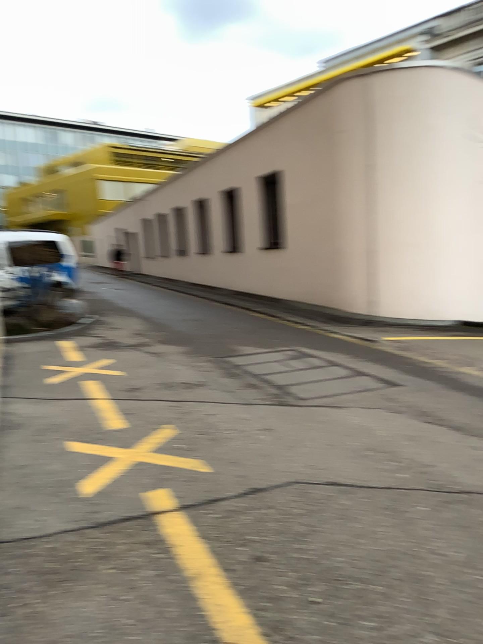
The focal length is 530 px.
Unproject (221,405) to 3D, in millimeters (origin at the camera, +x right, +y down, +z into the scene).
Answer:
(-176, 831, 4910)

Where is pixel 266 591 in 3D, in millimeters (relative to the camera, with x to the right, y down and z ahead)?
(113, 1190, 2293)

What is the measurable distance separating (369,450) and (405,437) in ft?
1.27

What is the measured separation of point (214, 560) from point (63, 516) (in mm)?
968

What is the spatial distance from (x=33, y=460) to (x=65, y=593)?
5.26ft

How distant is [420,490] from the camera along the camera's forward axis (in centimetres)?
317

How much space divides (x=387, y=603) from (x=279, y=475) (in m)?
1.30

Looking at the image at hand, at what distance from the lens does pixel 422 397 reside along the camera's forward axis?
16.2 ft

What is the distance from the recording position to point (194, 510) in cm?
301

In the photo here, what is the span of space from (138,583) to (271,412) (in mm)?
2453

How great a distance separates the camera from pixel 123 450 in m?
3.88

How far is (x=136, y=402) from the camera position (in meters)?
5.00

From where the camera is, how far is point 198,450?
3.87m

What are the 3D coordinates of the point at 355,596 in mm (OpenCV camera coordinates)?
(481, 1184, 2242)

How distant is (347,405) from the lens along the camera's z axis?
4.81 m

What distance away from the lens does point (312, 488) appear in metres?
3.24

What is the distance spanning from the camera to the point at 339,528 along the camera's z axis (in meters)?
2.78
